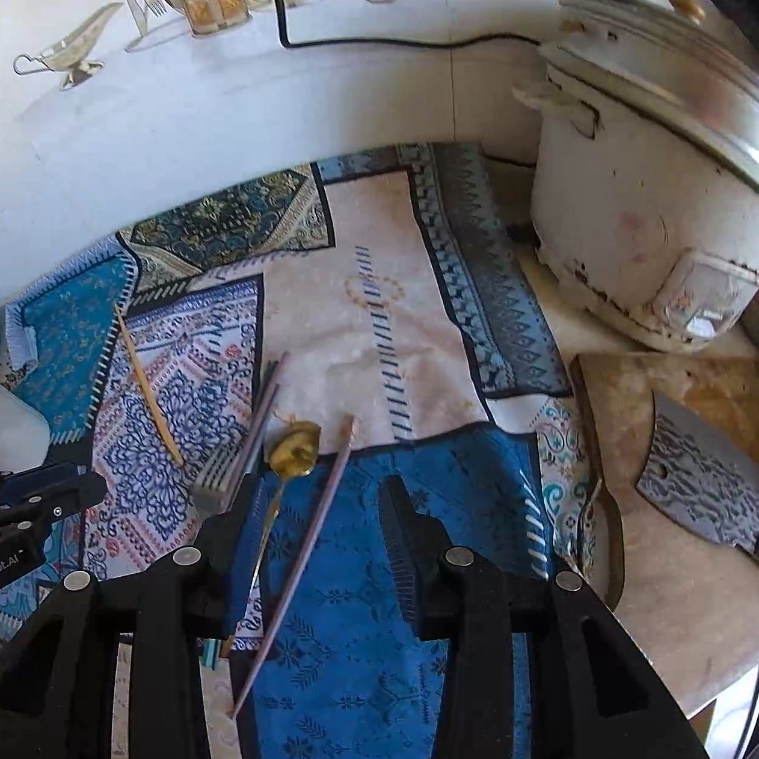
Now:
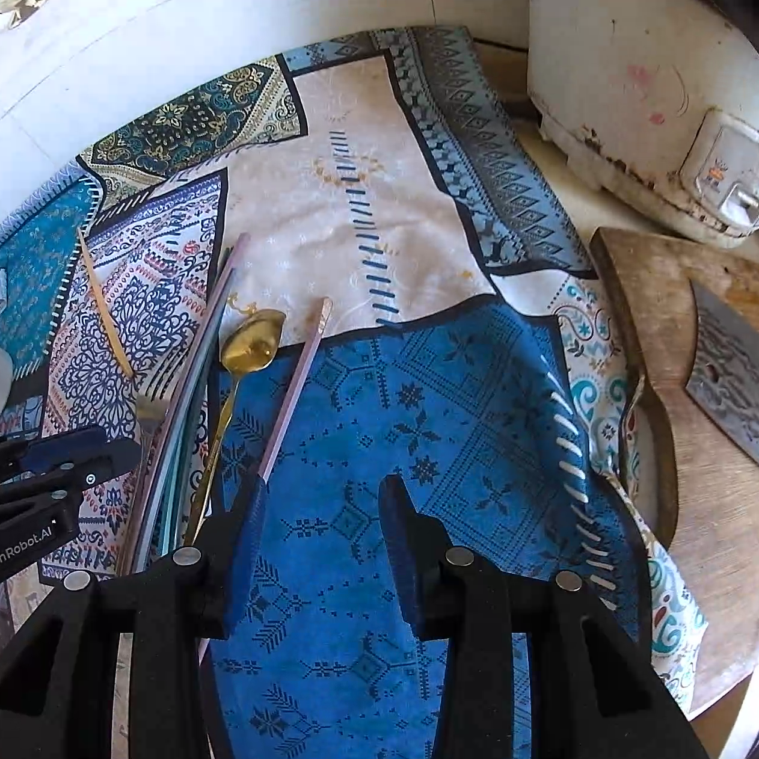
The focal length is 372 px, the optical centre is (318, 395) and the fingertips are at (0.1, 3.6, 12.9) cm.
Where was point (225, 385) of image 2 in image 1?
[271, 484]
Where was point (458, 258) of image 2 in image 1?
[461, 387]
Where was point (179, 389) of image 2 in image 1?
[233, 483]
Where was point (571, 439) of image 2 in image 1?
[537, 533]
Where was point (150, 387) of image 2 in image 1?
[206, 478]
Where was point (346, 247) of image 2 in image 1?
[371, 371]
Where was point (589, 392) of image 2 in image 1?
[556, 493]
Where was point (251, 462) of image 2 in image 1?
[293, 546]
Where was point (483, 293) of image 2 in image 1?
[478, 420]
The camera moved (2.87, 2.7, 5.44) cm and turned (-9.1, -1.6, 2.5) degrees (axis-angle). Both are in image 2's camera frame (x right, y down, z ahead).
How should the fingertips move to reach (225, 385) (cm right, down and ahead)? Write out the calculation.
In image 1: (271, 484)
Lens distortion: small
Without the rotation = (271, 484) rotated by (9.1, 1.6, -2.5) degrees = (285, 425)
Shift in x = 285 − 225 = 60 px
Pixels from centre = 285 − 318 = -33 px
Depth = (focal length × move right − pixels from centre × move ahead) / shift = (372 × 2.87 − (-33) × 5.44) / 60 = (1067.64 − (-179.52)) / 60 = 1247.16 / 60 = 20.8 cm
Right of the camera = (x − centre x) × depth / focal length = (225 − 318) × 20.8 / 372 = -5.2 cm
Down from the camera = (y − centre y) × depth / focal length = (385 − 395) × 20.8 / 372 = -0.6 cm
From the fingertips = (right, down, depth) − fingertips = (-5.2, -0.6, 20.8) − (0.1, 3.6, 12.9) = (-5.3, -4.2, 7.9) cm
Between the fingers? no
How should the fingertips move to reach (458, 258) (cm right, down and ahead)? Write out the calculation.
In image 1: (461, 387)
Lens distortion: too large to triangulate
Depth by eye ≈ 18.9 cm
Right of the camera ≈ 7.9 cm
Down from the camera ≈ -7.7 cm
From the fingertips = (right, down, depth) − fingertips = (7.9, -7.7, 18.9) − (0.1, 3.6, 12.9) = (7.8, -11.3, 6.0) cm
Between the fingers? no
